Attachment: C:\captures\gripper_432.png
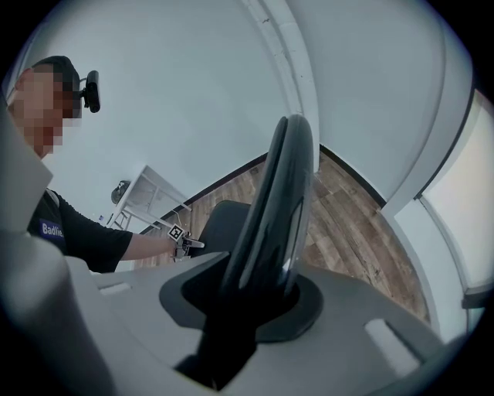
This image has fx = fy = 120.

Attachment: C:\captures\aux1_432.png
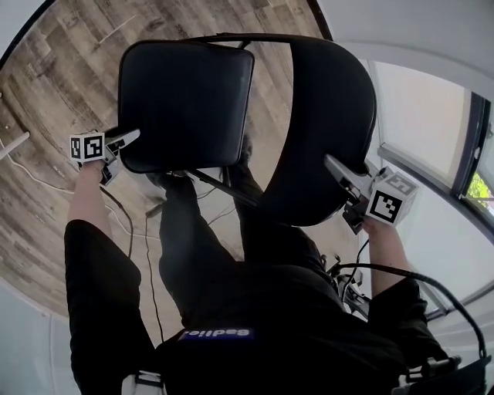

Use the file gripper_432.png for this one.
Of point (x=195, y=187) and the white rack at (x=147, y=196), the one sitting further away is point (x=195, y=187).
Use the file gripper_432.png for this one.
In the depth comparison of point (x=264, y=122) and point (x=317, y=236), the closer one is point (x=317, y=236).
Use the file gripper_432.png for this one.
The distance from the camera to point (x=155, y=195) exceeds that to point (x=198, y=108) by 25 centimetres.
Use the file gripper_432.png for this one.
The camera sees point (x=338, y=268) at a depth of 53 centimetres.
